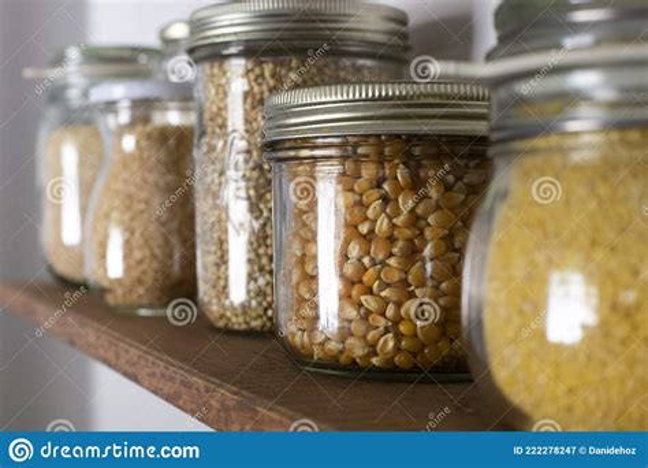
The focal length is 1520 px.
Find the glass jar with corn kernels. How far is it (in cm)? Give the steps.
Pixel: (375, 222)
Endpoints: (369, 372), (380, 85)
Size in pixels = sqrt((380 - 369)^2 + (372 - 85)^2) = 287 px
True size: about 11.2 cm
Distance = focal length * true size / size in pixels = 1520 * 11.2 / 287 = 59.3 cm
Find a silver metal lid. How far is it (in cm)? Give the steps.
Pixel: (379, 110)
Endpoints: (267, 112), (486, 107)
Size in pixels = sqrt((486 - 267)^2 + (112 - 107)^2) = 219 px
True size: about 8.6 cm
Distance = focal length * true size / size in pixels = 1520 * 8.6 / 219 = 59.7 cm
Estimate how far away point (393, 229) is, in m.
0.588
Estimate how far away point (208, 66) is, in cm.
72.7
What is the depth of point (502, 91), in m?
0.507
